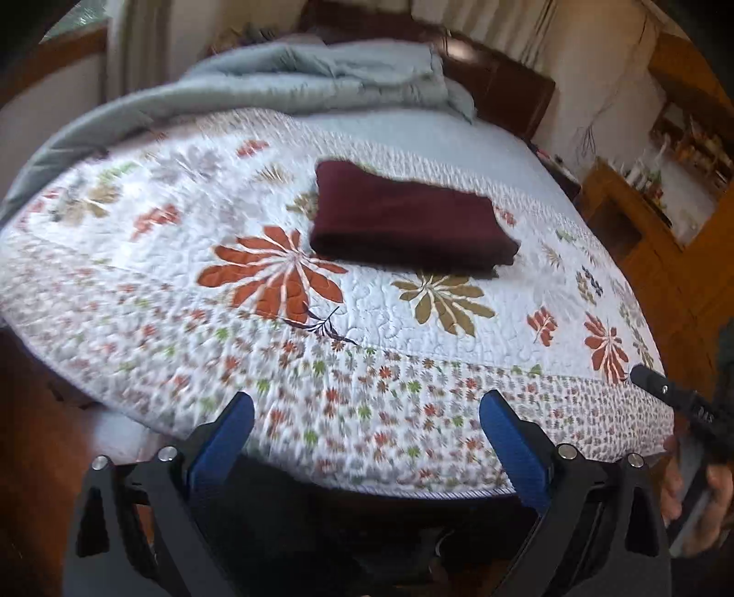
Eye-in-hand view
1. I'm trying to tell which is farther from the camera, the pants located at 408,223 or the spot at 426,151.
the spot at 426,151
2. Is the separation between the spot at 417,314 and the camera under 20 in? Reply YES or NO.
YES
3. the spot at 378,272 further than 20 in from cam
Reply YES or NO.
NO
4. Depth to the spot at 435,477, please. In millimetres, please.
216 mm
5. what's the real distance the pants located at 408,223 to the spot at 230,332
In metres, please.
0.275 m
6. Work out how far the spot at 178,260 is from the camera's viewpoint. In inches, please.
9.4 in
